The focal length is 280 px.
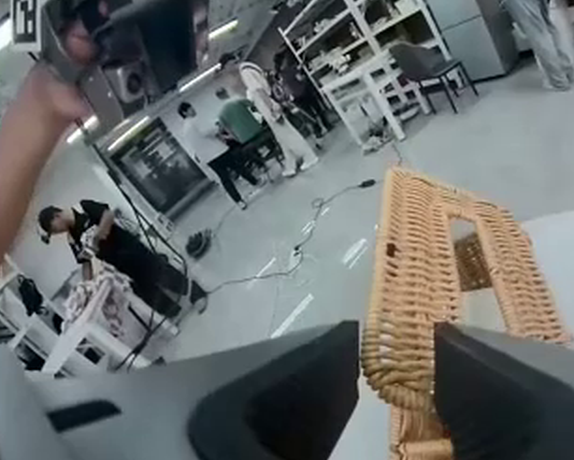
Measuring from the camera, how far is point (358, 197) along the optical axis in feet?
7.22

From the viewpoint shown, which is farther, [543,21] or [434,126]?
[434,126]

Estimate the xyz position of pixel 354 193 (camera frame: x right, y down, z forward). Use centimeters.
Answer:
(54.5, -29.9, 229.3)

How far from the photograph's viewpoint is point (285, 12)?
164.45 inches

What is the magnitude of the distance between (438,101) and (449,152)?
4.278ft

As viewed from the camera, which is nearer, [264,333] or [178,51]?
[178,51]

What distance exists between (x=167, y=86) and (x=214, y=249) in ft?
11.98

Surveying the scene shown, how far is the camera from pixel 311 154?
3700mm

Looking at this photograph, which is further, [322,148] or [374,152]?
[322,148]

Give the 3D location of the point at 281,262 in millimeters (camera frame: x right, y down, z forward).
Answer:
(-47, 254, 2286)

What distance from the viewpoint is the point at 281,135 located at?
353.7 cm

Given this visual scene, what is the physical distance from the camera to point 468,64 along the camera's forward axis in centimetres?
220.2

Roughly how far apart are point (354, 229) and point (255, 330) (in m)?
0.92

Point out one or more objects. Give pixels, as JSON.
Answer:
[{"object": "box", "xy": [464, 249]}]

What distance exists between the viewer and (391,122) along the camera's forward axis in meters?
2.38

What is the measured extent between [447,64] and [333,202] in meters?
1.65

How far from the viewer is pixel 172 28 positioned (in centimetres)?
19.8

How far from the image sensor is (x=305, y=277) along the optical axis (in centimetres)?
188.7
